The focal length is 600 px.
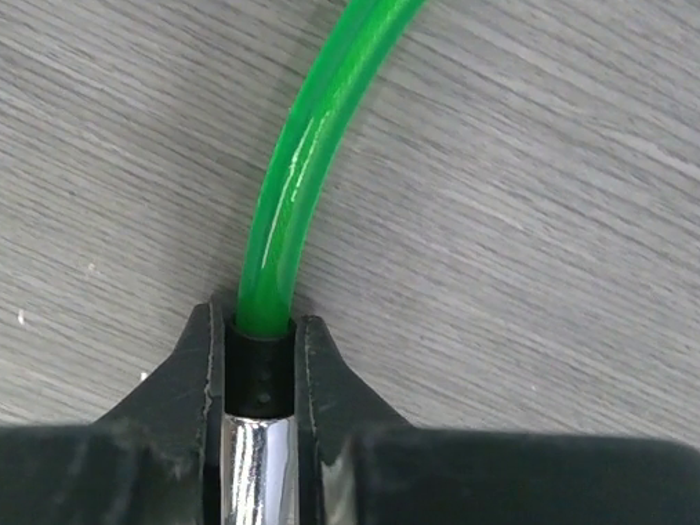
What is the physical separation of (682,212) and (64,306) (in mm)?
155

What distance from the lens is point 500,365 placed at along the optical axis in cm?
16.4

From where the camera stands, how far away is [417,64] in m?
0.136

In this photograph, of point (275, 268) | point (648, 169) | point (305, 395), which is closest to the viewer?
point (305, 395)

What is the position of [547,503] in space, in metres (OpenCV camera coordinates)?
(0.010, 0.013, 0.033)

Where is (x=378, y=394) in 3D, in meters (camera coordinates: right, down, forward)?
(0.004, 0.020, 0.094)

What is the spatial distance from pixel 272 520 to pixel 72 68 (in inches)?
4.53

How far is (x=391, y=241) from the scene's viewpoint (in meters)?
0.149

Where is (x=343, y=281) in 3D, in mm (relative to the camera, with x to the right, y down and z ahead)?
(-2, 5, 151)

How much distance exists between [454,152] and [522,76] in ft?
0.072

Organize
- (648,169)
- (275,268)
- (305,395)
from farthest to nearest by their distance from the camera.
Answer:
(648,169) → (275,268) → (305,395)

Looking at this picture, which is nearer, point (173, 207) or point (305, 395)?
point (305, 395)

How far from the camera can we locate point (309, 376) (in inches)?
4.14

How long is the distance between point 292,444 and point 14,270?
80 mm

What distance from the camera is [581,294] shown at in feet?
0.526

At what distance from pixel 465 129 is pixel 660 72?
0.149 ft

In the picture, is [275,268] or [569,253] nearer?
[275,268]

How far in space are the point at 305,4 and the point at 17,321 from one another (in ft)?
0.342

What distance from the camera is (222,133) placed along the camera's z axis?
5.31 inches

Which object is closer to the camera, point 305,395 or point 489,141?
point 305,395

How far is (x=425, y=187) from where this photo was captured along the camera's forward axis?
14.6cm

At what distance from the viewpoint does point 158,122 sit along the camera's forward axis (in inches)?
5.20

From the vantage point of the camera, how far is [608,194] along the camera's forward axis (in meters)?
0.152
